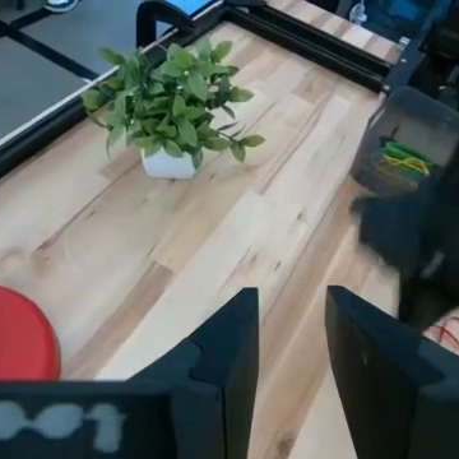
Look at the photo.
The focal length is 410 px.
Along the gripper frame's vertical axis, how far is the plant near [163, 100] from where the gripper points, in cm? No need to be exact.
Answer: 4 cm up
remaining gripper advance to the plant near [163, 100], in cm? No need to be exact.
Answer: 30 cm
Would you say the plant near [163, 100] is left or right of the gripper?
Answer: Left
